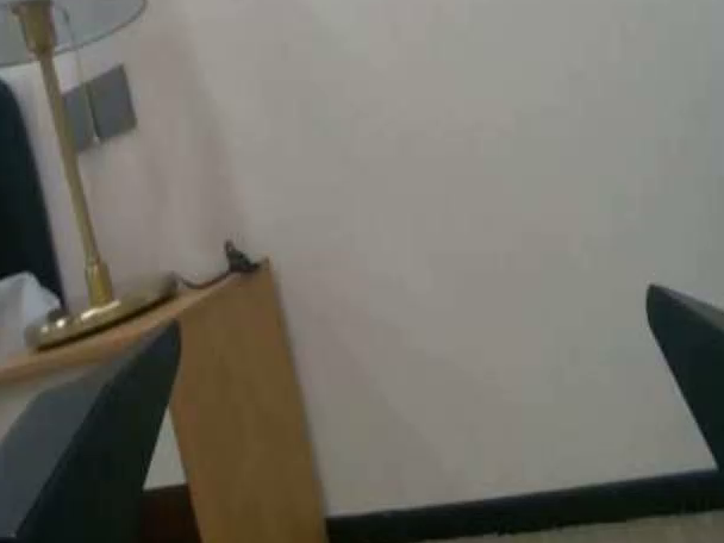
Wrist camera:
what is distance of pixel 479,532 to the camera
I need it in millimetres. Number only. 1011
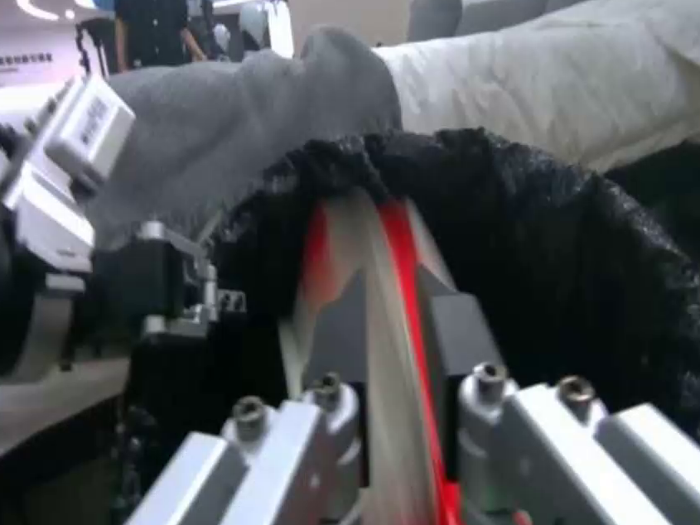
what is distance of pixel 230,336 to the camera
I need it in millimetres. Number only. 245
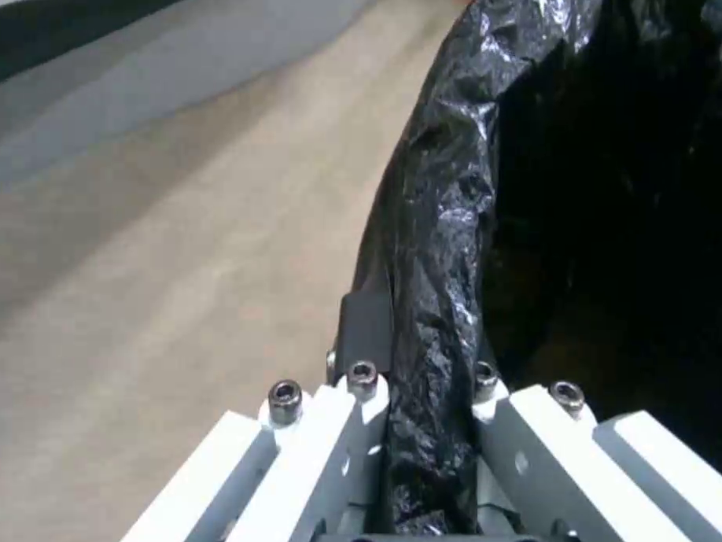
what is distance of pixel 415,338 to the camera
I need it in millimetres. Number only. 100
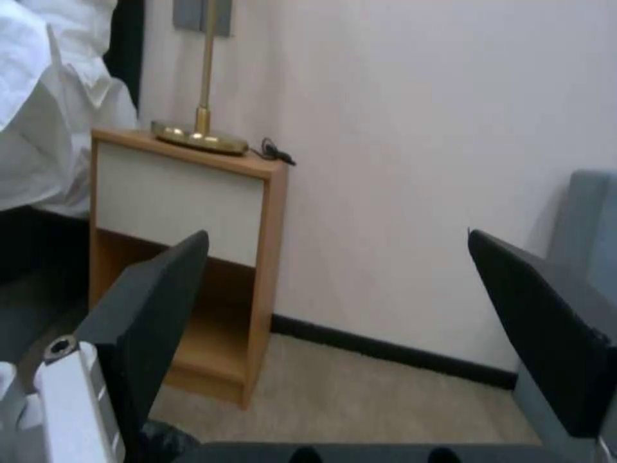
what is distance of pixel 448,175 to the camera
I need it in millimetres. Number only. 954
